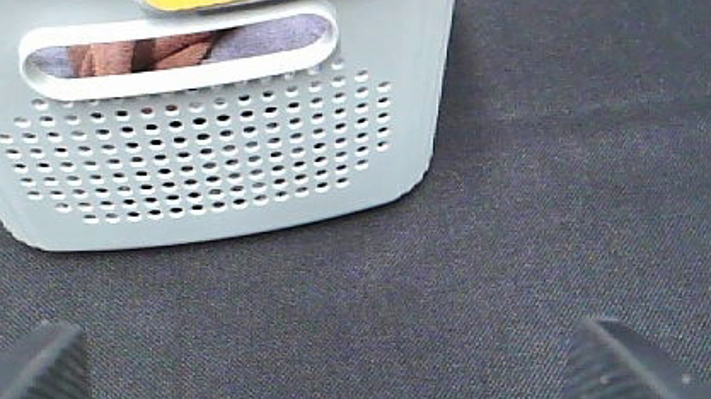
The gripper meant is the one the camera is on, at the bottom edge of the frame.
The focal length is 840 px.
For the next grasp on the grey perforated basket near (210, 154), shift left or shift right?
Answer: Left.
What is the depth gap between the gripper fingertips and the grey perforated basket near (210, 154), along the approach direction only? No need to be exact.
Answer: 25 centimetres.
